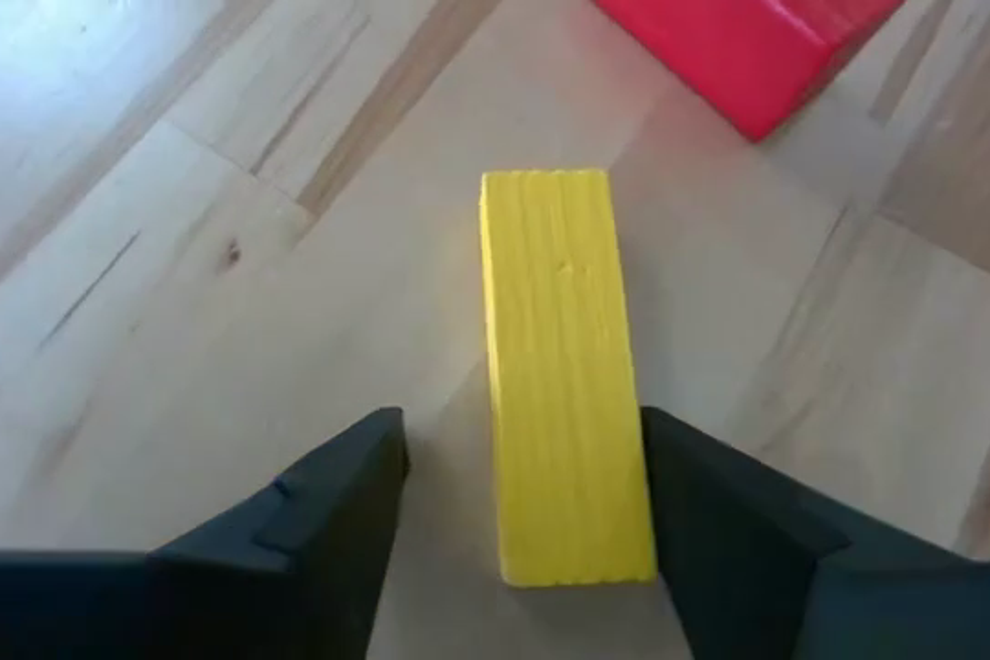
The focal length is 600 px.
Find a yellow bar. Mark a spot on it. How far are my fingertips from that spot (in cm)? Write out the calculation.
Where the fingertips would meet: at (526, 439), depth ≈ 11.0 cm
Yellow bar: at (563, 369), depth ≈ 9.2 cm
Ahead = object depth - fingertip depth = 9.2 - 11.0 = -1.8 cm
Right of the fingertips ≈ 0.4 cm
Down from the fingertips ≈ -1.4 cm
Distance = √(ahead² + right² + down²) = √((-1.8)² + 0.4² + (-1.4)²) = 2.3 cm
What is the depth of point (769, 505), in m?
0.070
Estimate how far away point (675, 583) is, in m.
0.090
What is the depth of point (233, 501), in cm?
10.0
